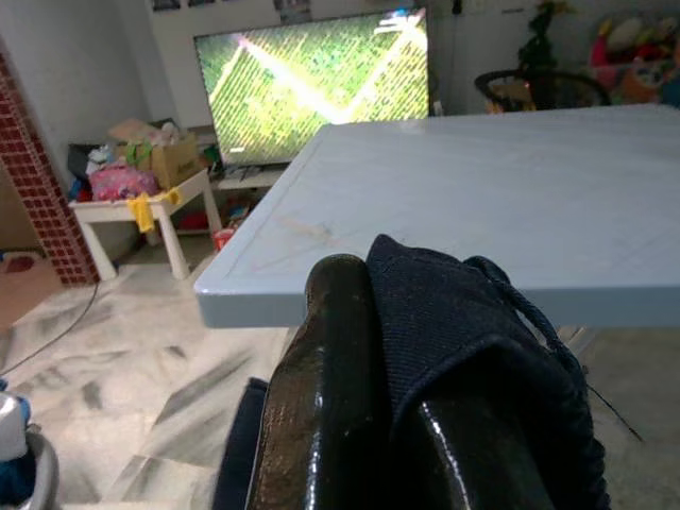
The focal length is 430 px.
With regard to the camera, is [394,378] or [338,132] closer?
[394,378]

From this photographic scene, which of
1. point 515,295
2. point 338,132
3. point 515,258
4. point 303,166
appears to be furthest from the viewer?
point 338,132

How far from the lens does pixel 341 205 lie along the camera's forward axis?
594mm

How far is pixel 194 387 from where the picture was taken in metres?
1.320

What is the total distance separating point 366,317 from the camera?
71 millimetres

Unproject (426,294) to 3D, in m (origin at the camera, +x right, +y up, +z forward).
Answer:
(0.014, -0.007, 0.070)

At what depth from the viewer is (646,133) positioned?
2.715 feet

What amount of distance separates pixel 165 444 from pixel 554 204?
1111 mm

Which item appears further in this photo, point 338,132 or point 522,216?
point 338,132

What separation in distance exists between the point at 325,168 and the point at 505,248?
425 mm

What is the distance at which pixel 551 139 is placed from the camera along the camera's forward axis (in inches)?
33.00

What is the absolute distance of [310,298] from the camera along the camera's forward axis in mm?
83

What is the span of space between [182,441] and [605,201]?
112.0cm

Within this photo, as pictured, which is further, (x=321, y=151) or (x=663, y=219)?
(x=321, y=151)

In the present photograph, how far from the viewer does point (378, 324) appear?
7.1 cm

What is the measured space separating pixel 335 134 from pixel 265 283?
2.124ft

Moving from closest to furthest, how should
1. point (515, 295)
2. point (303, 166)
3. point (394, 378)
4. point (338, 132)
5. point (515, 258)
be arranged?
point (394, 378) → point (515, 295) → point (515, 258) → point (303, 166) → point (338, 132)

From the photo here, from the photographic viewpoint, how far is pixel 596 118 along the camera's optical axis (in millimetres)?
923

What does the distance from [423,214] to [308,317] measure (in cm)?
47.4

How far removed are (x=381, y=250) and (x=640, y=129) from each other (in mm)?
984

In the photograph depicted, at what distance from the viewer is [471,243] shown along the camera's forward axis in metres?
0.451

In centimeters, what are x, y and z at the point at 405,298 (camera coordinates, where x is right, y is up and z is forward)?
(1.0, -0.8, 7.2)

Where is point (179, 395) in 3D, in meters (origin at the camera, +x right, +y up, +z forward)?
(-0.492, -0.430, 1.296)
